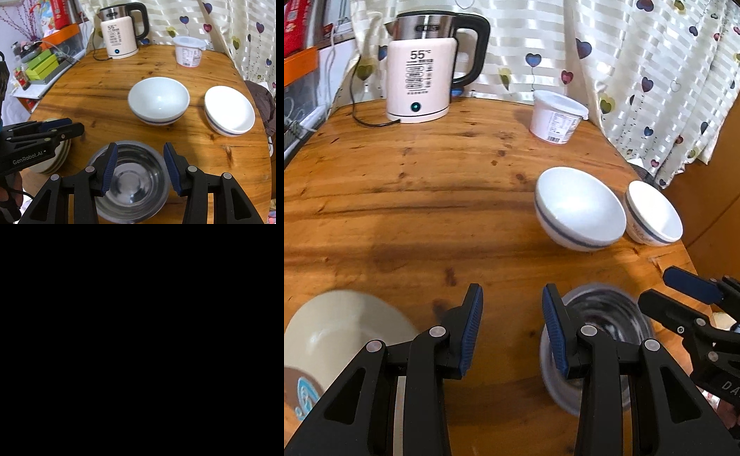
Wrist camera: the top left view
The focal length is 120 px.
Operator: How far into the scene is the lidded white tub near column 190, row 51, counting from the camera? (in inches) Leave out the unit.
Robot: 12.7
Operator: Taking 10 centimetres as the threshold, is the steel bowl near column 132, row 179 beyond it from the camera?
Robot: Yes.
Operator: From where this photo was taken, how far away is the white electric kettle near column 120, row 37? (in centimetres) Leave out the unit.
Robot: 41.4
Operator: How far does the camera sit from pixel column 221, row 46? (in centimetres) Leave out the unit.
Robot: 45.4
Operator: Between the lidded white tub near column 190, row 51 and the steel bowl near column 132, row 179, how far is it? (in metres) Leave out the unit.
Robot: 0.374
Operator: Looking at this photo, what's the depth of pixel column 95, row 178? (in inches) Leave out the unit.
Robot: 2.7
